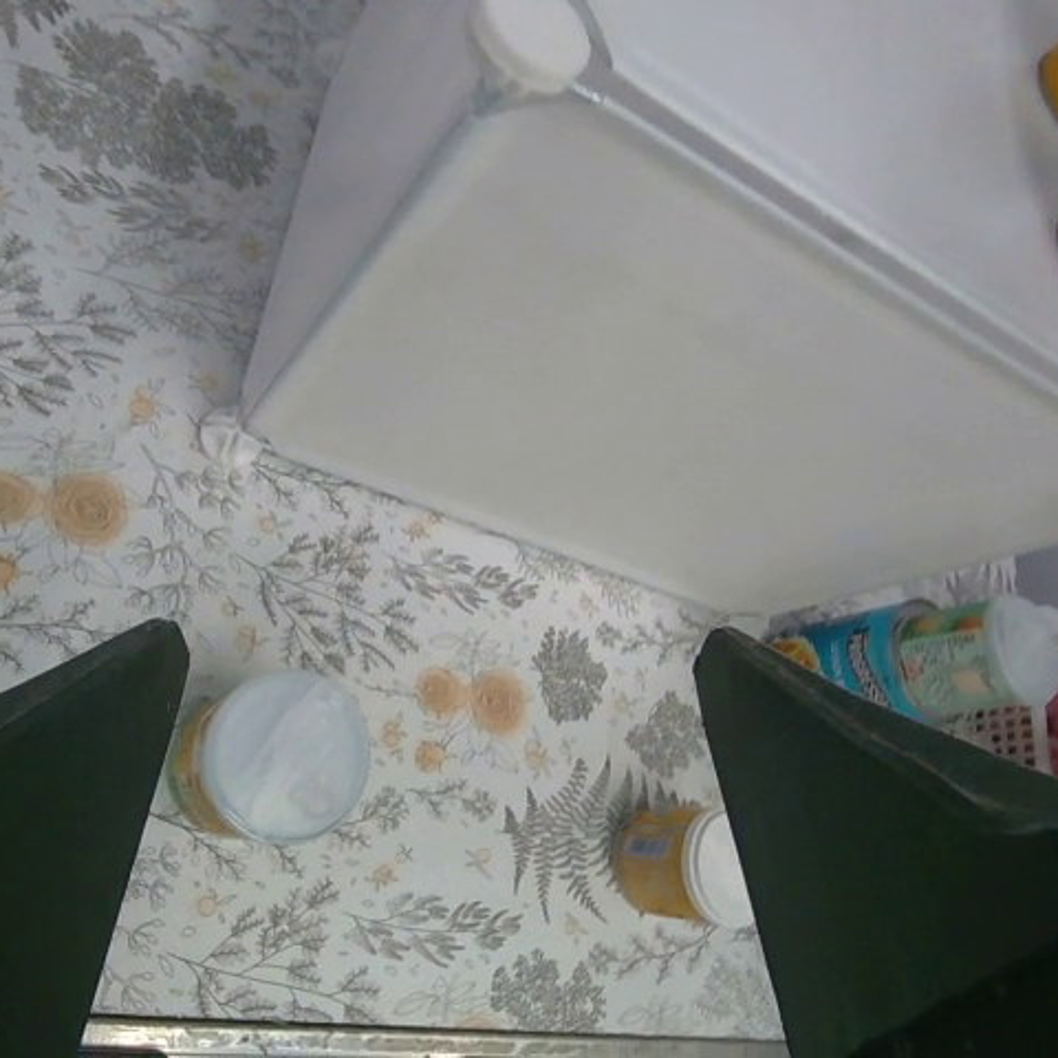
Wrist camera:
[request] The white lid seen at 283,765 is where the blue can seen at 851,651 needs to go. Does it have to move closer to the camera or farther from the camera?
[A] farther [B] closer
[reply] B
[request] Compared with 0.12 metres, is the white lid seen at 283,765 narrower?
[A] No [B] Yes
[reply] B
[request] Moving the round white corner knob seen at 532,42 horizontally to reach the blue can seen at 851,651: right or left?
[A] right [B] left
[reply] A
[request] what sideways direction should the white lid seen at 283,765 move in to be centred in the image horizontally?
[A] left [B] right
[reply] B
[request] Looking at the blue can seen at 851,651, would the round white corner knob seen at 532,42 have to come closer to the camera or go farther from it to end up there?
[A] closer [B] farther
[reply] B
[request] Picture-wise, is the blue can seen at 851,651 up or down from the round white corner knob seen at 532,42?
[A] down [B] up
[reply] A
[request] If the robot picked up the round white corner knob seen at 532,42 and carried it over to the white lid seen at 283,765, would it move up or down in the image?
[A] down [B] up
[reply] A
